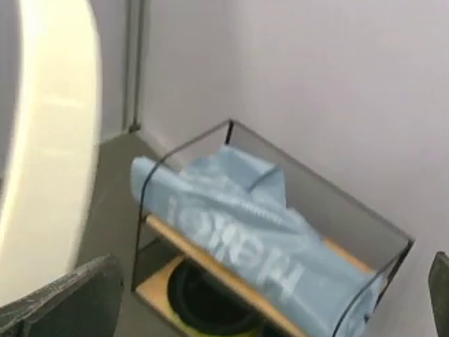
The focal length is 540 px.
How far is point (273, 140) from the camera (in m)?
0.82
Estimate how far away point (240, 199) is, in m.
0.64
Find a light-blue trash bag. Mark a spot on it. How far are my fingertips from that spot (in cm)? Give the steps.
Where the fingertips would meet: at (275, 268), depth ≈ 14.9 cm
Light-blue trash bag: at (223, 200), depth ≈ 63.4 cm
Forward = object depth - fingertip depth = 63.4 - 14.9 = 48.5 cm
Right of the fingertips ≈ -7.3 cm
Down from the fingertips ≈ -1.4 cm
Straight-line distance = √(forward² + right² + down²) = √(48.5² + (-7.3)² + (-1.4)²) = 49.1 cm
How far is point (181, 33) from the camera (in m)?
0.88
